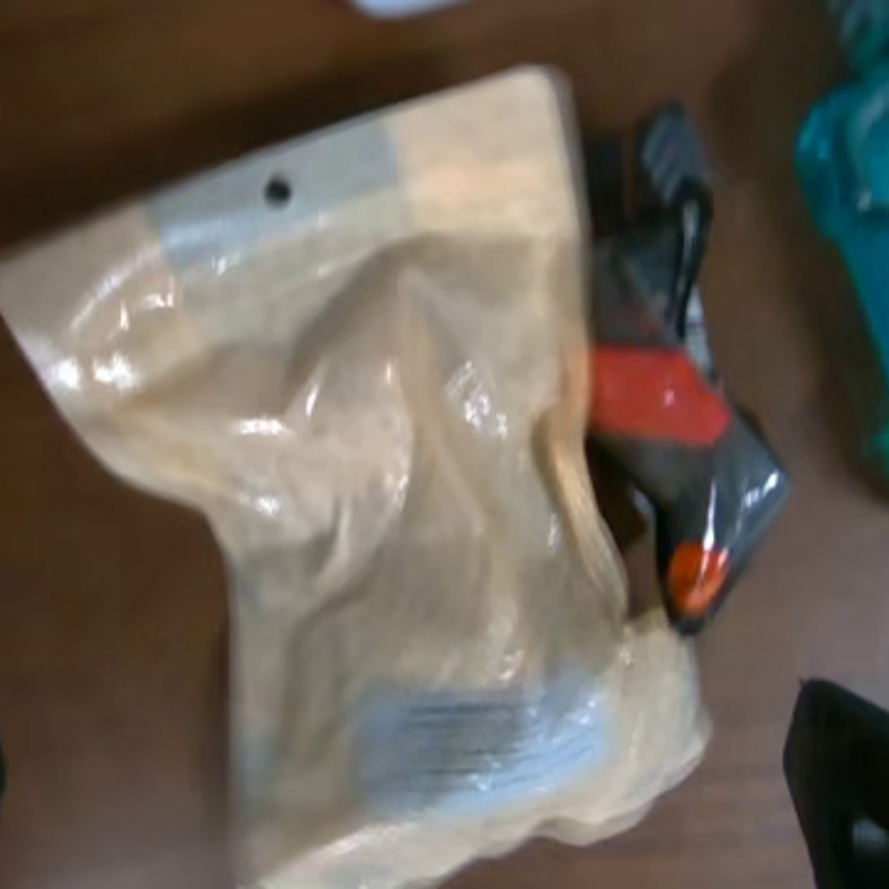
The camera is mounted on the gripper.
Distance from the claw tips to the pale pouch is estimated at 15 cm.
